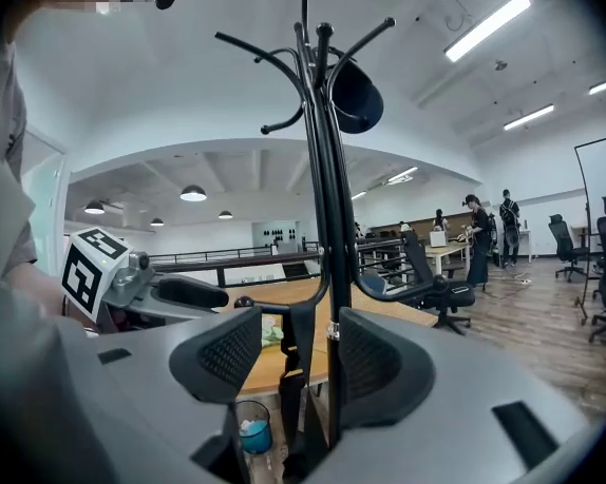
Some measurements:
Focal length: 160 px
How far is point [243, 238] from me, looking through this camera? 639.1 centimetres
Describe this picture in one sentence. A gripper's two dark jaws are in front of a black coat rack with a dark hat hanging on it, in a large white-walled room with a wooden table, office chairs and people in the background.
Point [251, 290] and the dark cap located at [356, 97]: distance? 128.1 centimetres
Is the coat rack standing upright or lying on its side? The coat rack is standing upright.
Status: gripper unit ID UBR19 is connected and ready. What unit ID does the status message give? The unit ID is UBR19.
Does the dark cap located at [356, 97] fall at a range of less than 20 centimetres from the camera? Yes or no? No
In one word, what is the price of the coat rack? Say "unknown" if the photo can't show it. Unknown
